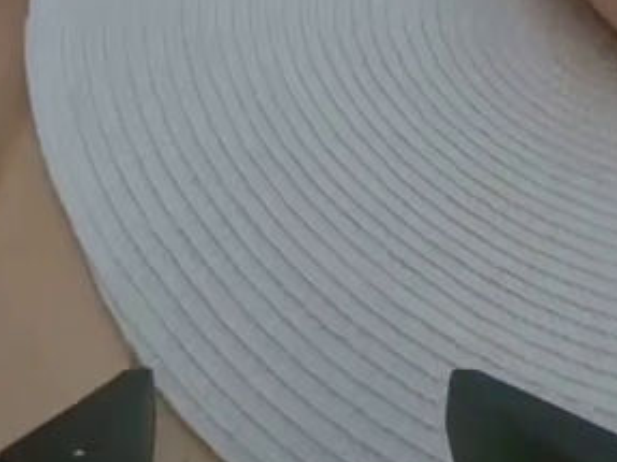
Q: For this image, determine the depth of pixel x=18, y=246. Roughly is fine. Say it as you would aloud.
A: Sixteen centimetres
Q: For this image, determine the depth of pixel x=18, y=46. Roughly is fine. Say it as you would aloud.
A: Twenty centimetres
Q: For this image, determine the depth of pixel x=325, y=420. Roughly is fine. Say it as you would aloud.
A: Fourteen centimetres
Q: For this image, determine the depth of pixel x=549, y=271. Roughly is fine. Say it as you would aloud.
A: Eighteen centimetres
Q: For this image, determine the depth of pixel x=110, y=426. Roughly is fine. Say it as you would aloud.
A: Eight centimetres
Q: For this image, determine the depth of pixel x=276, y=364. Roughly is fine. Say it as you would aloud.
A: Fifteen centimetres
